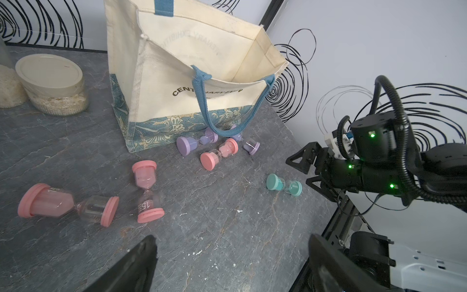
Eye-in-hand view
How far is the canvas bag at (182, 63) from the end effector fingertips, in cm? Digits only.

20.7

